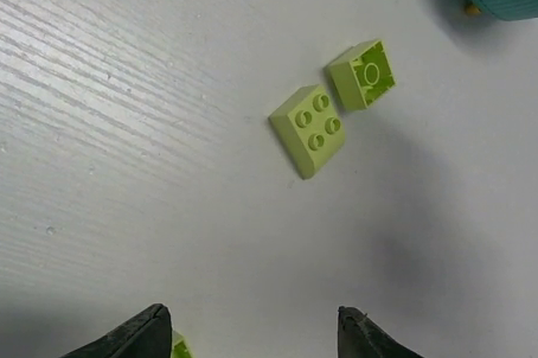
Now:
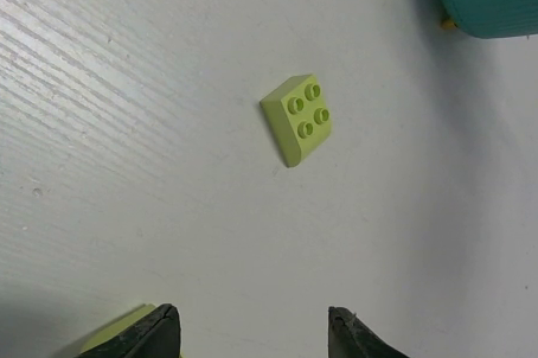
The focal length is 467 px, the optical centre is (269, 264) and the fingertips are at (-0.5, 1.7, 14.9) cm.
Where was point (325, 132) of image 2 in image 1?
[338, 141]
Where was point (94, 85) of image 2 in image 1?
[97, 123]
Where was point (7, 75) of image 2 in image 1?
[13, 124]
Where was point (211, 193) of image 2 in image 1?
[224, 214]
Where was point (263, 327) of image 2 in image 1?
[286, 340]
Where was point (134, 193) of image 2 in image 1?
[145, 222]
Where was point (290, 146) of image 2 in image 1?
[303, 158]
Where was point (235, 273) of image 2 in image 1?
[253, 289]
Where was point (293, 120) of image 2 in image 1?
[302, 134]
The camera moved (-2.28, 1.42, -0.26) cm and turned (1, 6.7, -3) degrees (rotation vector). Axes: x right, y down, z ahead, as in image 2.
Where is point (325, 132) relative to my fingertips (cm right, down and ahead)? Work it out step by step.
Match in image 1: (338, 141)
Lens distortion: small
Without the rotation = (338, 141) rotated by (-1, -6.7, 3) degrees = (289, 153)
Disparity in x = 289 − 325 = -36 px
Pixels from centre = 289 − 269 = 20 px
Depth = (focal length × move right − pixels from centre × move ahead) ÷ disparity = (467 × (-2.28) − 20 × (-0.26)) ÷ (-36) = (-1064.76 − (-5.2)) ÷ (-36) = -1059.56 ÷ (-36) = 29.4 cm
Right of the camera = (x − centre x) × depth ÷ focal length = (325 − 269) × 29.4 ÷ 467 = 3.5 cm
Down from the camera = (y − centre y) × depth ÷ focal length = (132 − 264) × 29.4 ÷ 467 = -8.3 cm
From the fingertips = (right, down, depth) − fingertips = (3.5, -8.3, 29.4) − (-0.5, 1.7, 14.9) = (4.0, -10.0, 14.5) cm
Between the fingers? no
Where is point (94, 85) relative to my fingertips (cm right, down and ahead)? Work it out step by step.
Match in image 1: (97, 123)
Lens distortion: small
Without the rotation = (97, 123) rotated by (-1, -6.7, 3) degrees = (41, 114)
Disparity in x = 41 − 94 = -53 px
Pixels from centre = 41 − 269 = -228 px
Depth = (focal length × move right − pixels from centre × move ahead) ÷ disparity = (467 × (-2.28) − (-228) × (-0.26)) ÷ (-53) = (-1064.76 − 59.28) ÷ (-53) = -1124.04 ÷ (-53) = 21.2 cm
Right of the camera = (x − centre x) × depth ÷ focal length = (94 − 269) × 21.2 ÷ 467 = -7.9 cm
Down from the camera = (y − centre y) × depth ÷ focal length = (85 − 264) × 21.2 ÷ 467 = -8.1 cm
From the fingertips = (right, down, depth) − fingertips = (-7.9, -8.1, 21.2) − (-0.5, 1.7, 14.9) = (-7.4, -9.8, 6.3) cm
Between the fingers? no
